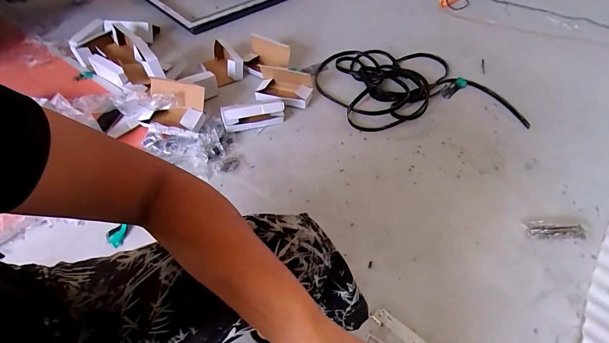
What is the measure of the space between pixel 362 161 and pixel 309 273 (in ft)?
2.599

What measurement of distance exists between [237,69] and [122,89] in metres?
0.489

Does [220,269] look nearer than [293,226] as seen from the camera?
Yes

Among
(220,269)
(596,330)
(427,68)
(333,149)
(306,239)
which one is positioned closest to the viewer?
(220,269)

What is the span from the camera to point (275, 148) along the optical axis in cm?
114.3

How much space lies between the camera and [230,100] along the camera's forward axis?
136.8 cm

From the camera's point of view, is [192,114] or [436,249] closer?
[436,249]

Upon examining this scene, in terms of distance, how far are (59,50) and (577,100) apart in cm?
235.8

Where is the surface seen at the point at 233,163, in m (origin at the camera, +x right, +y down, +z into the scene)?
(-0.245, -0.028, 1.073)

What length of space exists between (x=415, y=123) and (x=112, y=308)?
1.128 m

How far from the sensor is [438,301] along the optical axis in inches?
31.14

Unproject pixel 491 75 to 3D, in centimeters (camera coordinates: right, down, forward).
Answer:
(86.4, -44.5, 143.7)

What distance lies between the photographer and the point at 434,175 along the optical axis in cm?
105.9

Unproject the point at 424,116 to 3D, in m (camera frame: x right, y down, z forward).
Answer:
(0.473, -0.216, 1.225)

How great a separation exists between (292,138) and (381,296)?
62.8 cm

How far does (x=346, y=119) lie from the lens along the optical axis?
122.9cm

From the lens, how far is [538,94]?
130.7 cm

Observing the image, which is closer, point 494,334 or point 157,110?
point 494,334

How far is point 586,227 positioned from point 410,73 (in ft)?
2.831

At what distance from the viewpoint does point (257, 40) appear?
146.6 cm

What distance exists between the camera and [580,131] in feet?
3.915

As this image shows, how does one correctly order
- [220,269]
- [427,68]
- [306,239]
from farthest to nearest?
[427,68], [306,239], [220,269]

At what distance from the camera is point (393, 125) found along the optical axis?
1.208 m
